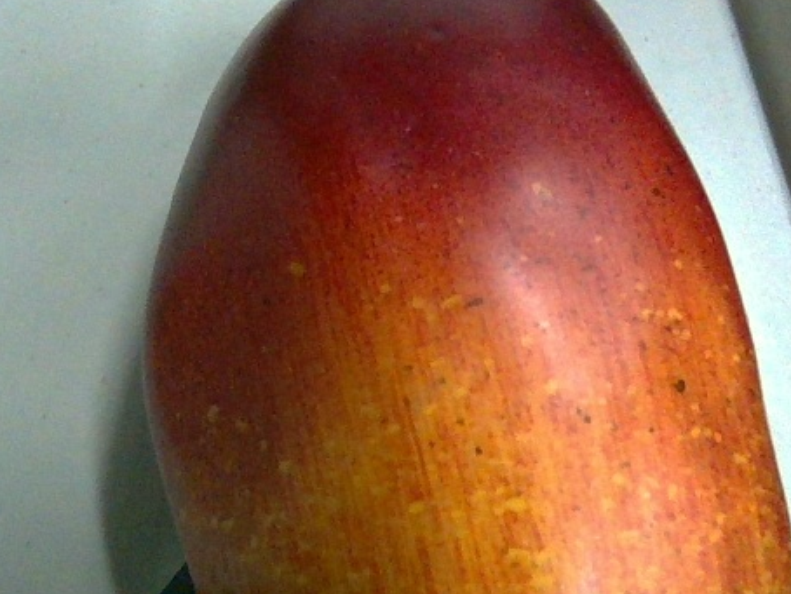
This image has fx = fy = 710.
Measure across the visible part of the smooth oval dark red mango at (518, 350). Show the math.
True span ≈ 5.7 cm
Edges: (153, 428), (739, 304)
Span in the image = sqrt((739 - 153)^2 + (428 - 304)^2) = 599 px
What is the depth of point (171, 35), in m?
0.123
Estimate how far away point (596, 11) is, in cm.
7.4
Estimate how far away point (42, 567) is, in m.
0.104
